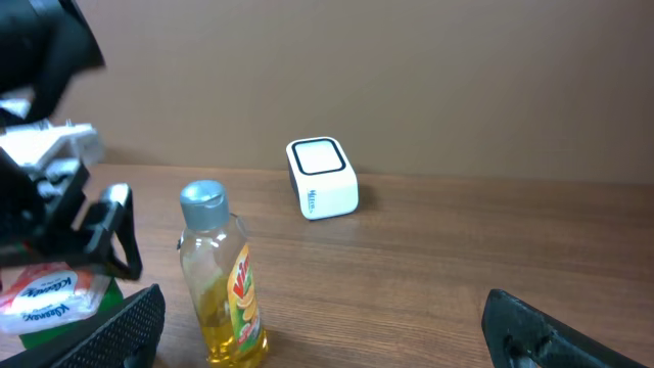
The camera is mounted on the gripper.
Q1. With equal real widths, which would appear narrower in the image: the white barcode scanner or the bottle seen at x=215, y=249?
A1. The white barcode scanner

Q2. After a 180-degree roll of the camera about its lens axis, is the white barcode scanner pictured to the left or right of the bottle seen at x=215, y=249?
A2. Left

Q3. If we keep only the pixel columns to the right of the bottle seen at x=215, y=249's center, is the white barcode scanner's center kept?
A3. Yes

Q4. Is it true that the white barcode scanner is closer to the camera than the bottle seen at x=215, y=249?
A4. No

